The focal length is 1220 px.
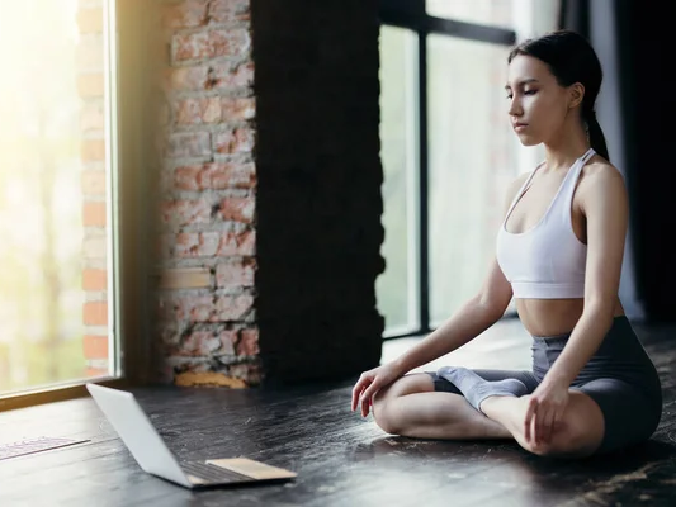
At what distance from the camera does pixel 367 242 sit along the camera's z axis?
13.6 feet

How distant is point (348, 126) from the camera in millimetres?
4086

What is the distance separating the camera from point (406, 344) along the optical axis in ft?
16.7

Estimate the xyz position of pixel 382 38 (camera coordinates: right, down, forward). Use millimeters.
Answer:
(188, -912, 5179)

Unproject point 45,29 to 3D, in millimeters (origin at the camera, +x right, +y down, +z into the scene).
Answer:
(-849, -649, 3541)

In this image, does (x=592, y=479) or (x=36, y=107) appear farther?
(x=36, y=107)

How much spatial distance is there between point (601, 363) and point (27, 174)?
177 cm

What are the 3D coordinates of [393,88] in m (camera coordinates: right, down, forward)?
(0.24, -0.72, 5.32)

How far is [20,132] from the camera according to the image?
344 cm

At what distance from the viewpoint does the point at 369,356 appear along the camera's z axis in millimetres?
4144

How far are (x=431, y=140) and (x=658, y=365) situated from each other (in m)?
1.76

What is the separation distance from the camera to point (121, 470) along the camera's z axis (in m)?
2.44

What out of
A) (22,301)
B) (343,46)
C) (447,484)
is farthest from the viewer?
(343,46)

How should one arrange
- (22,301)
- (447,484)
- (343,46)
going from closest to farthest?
(447,484) → (22,301) → (343,46)

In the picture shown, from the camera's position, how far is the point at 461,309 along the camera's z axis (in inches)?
109

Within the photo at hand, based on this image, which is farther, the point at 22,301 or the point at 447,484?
the point at 22,301

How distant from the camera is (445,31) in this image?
18.2 ft

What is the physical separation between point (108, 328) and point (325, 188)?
0.83 metres

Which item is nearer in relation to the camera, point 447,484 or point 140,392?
point 447,484

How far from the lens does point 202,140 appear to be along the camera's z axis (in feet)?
12.4

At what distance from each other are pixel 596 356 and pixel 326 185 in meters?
1.64

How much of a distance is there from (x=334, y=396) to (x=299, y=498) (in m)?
1.35

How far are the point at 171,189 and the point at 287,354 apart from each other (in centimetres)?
63
